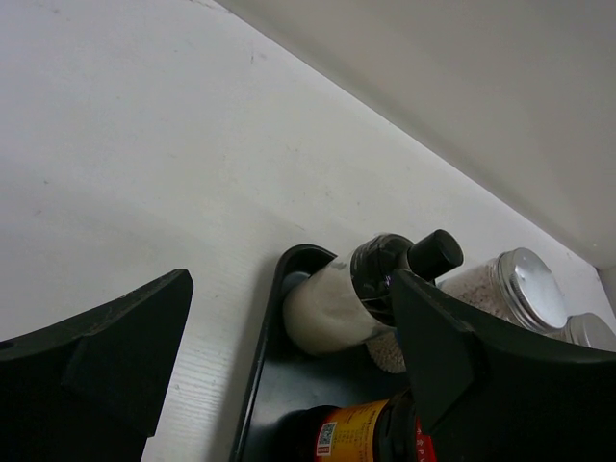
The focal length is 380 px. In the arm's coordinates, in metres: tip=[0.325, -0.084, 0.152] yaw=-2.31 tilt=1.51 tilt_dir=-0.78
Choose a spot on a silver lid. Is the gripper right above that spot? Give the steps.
Silver lid: at (531, 291)
Where the gripper would land: (175, 365)
Gap right in the picture ≈ 0.174 m
Gap up in the picture ≈ 0.037 m
Picture right, in the arm's axes = (cos(yaw), sin(yaw)) = (cos(-2.31), sin(-2.31)) = (-0.674, -0.739)
Picture up, in the arm's axes = (-sin(yaw), cos(yaw)) = (0.739, -0.674)
Move = gap right × picture right + gap up × picture up = 0.174 × (-0.674, -0.739) + 0.037 × (0.739, -0.674) = (-0.090, -0.154) m
Goal = tip + move = (0.325, -0.084) + (-0.090, -0.154) = (0.235, -0.238) m
Length of the move = √((-0.090)² + (-0.154)²) = 0.178 m
Lined up (within 0.02 m)? 0.178 ≥ 0.02, so no
